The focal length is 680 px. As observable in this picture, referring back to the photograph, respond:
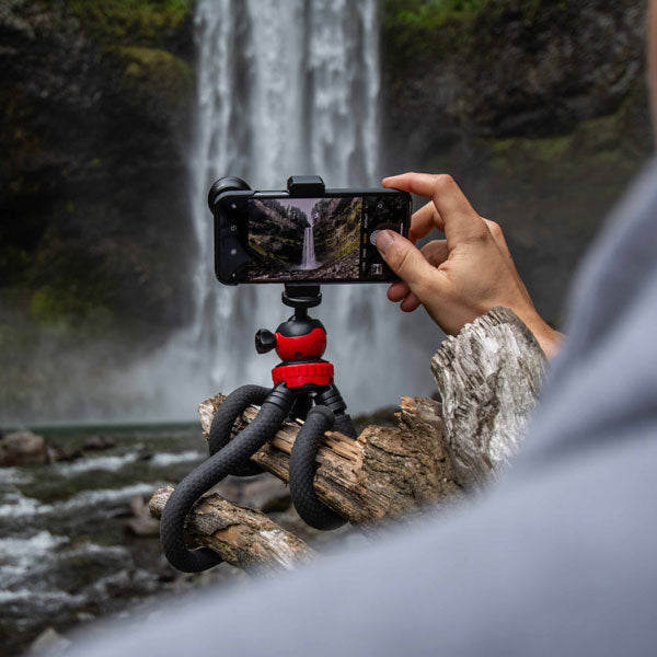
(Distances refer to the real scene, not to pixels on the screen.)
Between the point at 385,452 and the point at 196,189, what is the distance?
1180 cm

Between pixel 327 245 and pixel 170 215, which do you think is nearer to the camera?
pixel 327 245

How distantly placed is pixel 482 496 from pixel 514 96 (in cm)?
1130

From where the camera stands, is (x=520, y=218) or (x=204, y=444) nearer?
(x=204, y=444)

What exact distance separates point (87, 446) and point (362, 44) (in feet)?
26.1

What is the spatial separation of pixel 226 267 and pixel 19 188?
36.8ft

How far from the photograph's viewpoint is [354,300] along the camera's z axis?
473 inches

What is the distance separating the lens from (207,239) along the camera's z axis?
1247cm

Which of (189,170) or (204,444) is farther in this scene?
(189,170)

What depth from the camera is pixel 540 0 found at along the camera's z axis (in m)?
10.5

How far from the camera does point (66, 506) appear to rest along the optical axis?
18.7ft

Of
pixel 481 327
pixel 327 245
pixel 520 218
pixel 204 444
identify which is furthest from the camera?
pixel 520 218

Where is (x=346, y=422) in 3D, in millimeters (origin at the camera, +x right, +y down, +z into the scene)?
(32, 167, 1208)

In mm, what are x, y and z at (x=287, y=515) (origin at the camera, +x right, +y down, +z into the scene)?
(-295, 1339, 4863)

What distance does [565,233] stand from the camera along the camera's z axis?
11352 millimetres

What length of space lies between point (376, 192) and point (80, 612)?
364 cm

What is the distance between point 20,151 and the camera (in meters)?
11.0

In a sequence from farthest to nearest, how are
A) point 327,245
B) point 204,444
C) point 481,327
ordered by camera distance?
point 204,444 > point 327,245 > point 481,327

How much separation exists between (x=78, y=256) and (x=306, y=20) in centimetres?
568

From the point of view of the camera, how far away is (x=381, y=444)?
1054mm

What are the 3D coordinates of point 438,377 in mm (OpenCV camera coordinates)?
(173, 76, 1063)

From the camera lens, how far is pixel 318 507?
43.5 inches

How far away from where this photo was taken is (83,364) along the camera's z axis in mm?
12172
